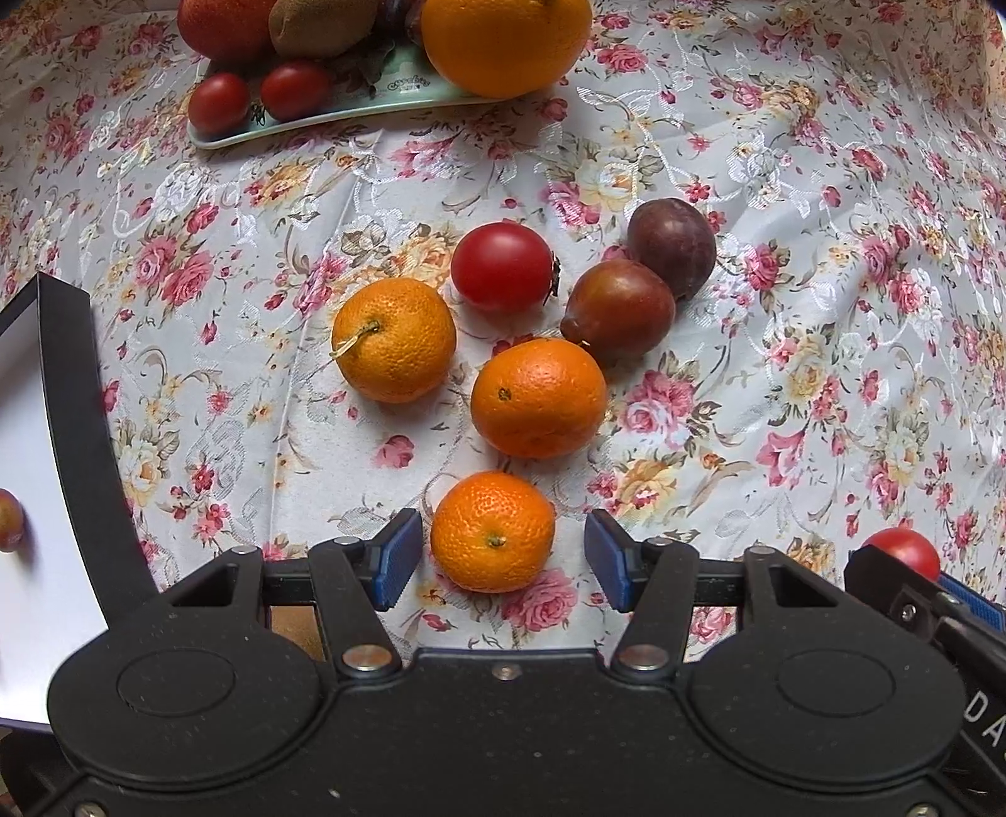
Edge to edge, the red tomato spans 3.6cm.
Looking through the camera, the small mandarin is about 13.6cm away.
